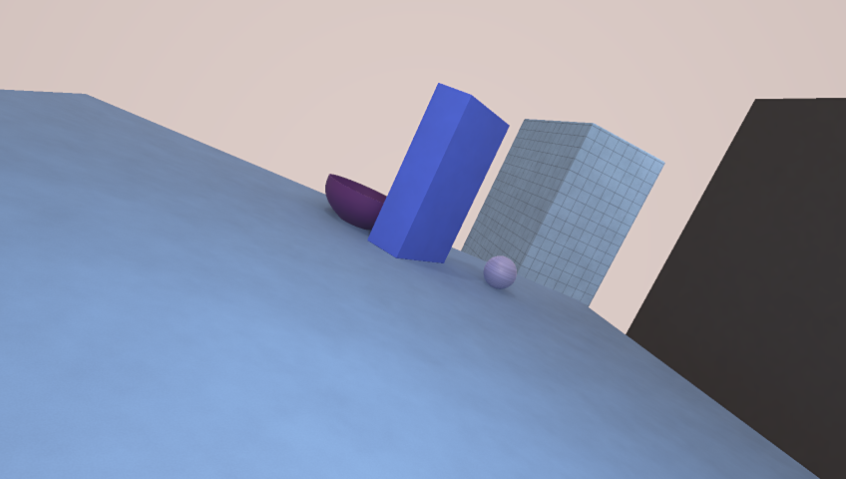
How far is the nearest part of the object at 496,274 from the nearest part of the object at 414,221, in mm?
65
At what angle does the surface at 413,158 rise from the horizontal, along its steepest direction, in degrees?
90
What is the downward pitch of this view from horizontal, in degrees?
8
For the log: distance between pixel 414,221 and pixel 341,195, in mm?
136
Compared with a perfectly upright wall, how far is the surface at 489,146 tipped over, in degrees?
0
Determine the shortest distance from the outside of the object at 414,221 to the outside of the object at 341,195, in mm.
10
